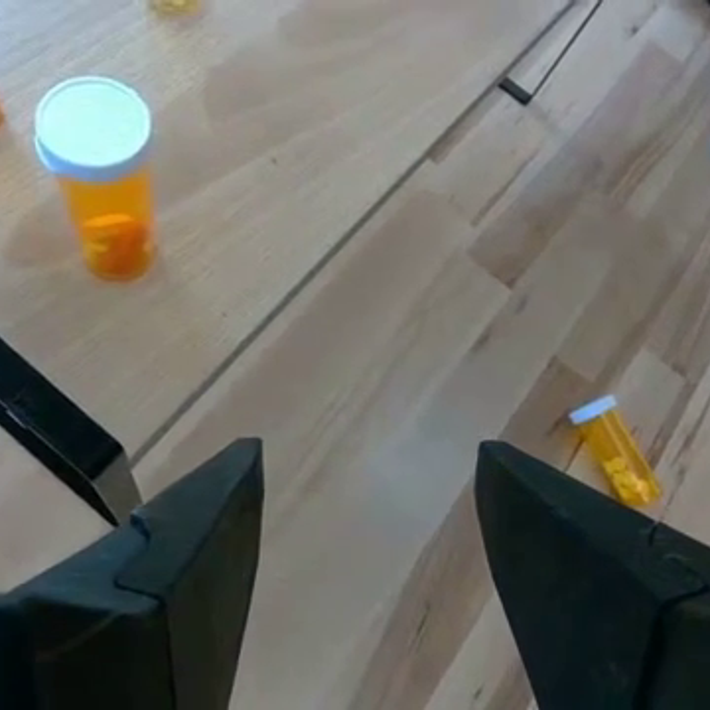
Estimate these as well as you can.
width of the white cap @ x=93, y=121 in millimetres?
around 26 millimeters

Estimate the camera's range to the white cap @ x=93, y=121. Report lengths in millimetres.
around 149 millimeters

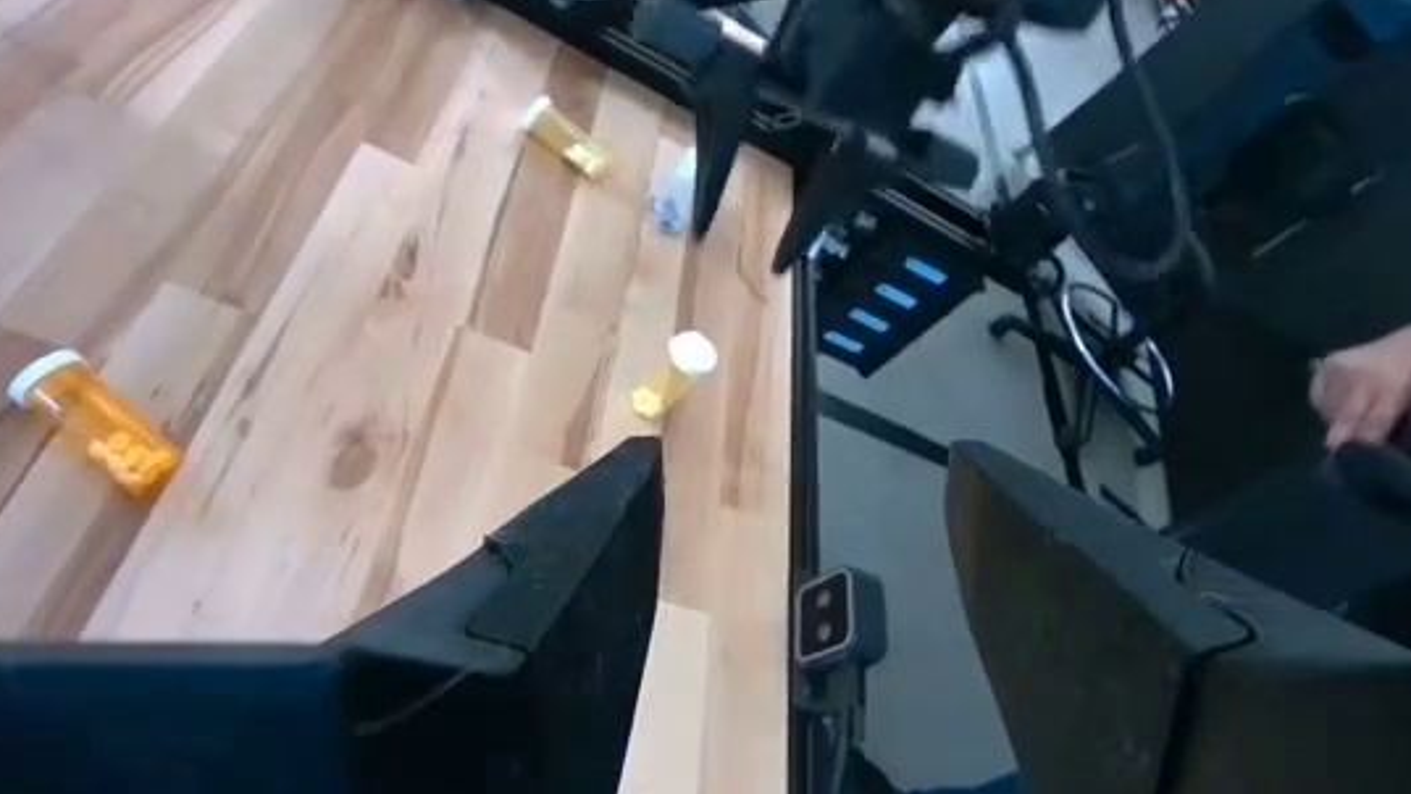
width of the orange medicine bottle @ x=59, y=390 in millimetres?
around 26 millimeters

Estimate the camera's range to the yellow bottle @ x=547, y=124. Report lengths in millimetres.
around 587 millimeters

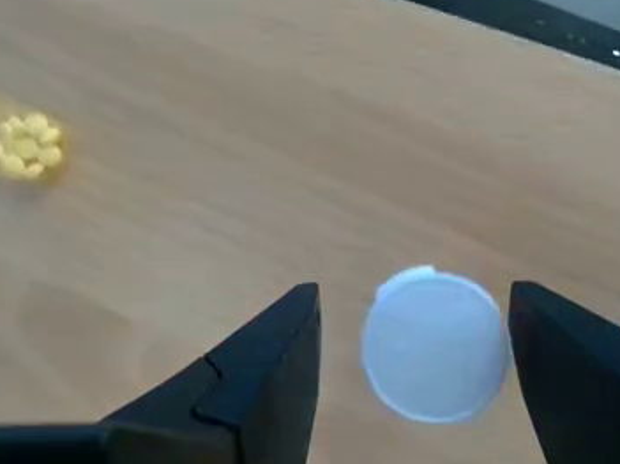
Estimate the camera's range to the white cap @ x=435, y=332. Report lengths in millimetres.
around 98 millimeters

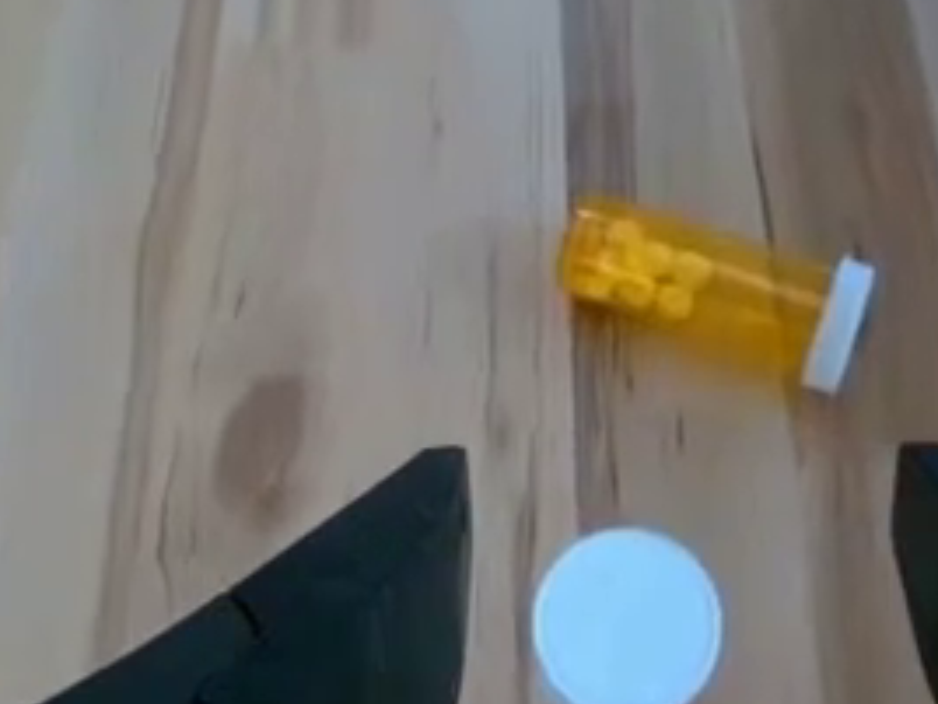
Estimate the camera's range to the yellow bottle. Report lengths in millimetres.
around 231 millimeters

